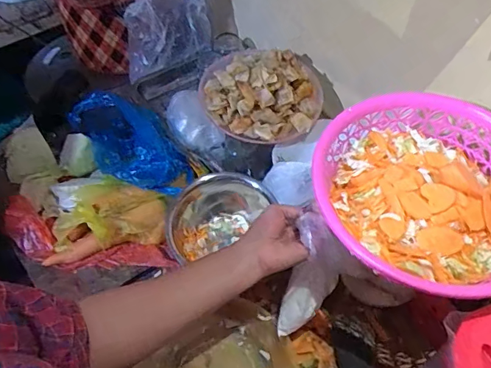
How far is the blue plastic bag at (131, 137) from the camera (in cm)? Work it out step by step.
Edge pixels: (94, 91), (166, 195)
Actual size ≈ 23.0 cm
Size in pixels = √((166 − 94)² + (195 − 91)²) = 126 px
Focal length ≈ 450 px
Distance from the camera = focal length × actual size ÷ size in pixels = 450 × 23.0 ÷ 126 = 82.1 cm
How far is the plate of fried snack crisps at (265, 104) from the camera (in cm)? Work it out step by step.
Edge pixels: (199, 97), (323, 97)
Actual size ≈ 21.4 cm
Size in pixels = 323 − 199 = 124 px
Distance from the camera = focal length × actual size ÷ size in pixels = 450 × 21.4 ÷ 124 = 77.7 cm
